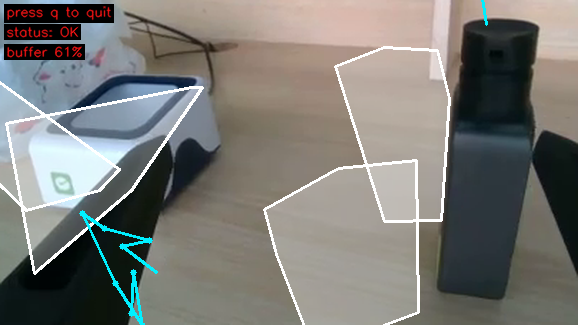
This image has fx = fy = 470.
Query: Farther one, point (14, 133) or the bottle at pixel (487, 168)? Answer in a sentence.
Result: Of point (14, 133) and the bottle at pixel (487, 168), the more distant from the viewpoint is point (14, 133).
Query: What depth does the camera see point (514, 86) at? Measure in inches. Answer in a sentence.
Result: Seen from the camera, point (514, 86) lies at a depth of 6.5 inches.
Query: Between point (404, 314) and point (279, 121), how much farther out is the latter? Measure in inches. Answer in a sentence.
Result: Relative to point (404, 314), point (279, 121) is further back by 8.7 inches.
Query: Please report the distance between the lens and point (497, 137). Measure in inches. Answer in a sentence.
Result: Point (497, 137) lies at roughly 6.8 inches from the camera.
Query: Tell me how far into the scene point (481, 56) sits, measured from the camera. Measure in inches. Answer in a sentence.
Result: Looking through the camera, point (481, 56) is about 6.5 inches away.
